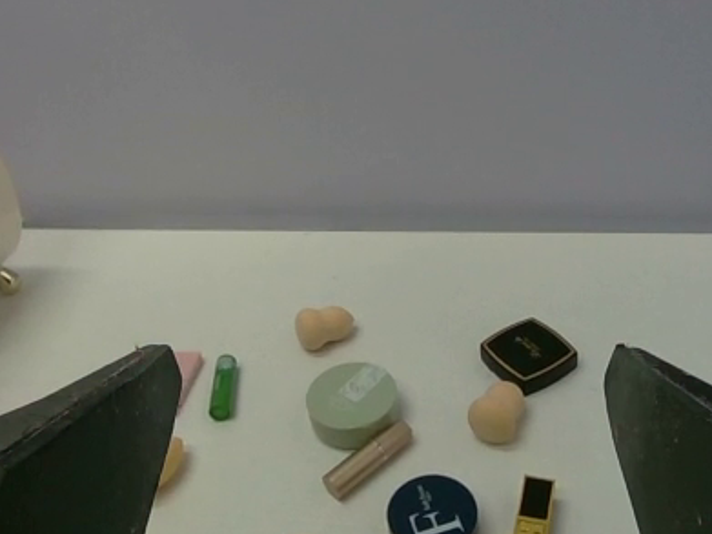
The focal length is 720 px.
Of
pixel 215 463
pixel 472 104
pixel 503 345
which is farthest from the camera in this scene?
pixel 472 104

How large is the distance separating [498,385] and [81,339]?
42.7 cm

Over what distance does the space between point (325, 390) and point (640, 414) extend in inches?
19.14

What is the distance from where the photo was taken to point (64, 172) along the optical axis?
91.8 cm

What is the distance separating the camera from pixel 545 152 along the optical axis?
0.773m

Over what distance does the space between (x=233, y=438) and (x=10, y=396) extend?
237 mm

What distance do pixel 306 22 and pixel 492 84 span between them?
202 millimetres

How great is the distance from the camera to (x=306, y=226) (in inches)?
35.32

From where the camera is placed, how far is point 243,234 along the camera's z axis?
0.870 meters

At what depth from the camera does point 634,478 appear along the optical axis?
0.423 feet

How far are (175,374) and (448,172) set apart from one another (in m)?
0.685

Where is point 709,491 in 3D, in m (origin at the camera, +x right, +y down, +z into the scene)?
(0.049, 0.031, 0.097)

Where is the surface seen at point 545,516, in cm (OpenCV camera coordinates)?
(12.9, 17.0, 48.3)

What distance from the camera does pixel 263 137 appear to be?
0.831m

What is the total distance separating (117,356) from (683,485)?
0.666 metres

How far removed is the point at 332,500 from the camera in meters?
0.542

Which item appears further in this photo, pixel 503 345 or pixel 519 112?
pixel 519 112

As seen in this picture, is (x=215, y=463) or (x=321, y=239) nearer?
(x=215, y=463)

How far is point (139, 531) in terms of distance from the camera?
13.0cm

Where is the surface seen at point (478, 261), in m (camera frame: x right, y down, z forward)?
(0.131, -0.006, 0.764)

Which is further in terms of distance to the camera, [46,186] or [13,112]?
[46,186]

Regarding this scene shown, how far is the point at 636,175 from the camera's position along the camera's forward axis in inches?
30.24

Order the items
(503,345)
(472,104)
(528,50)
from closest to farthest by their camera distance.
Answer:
1. (503,345)
2. (528,50)
3. (472,104)
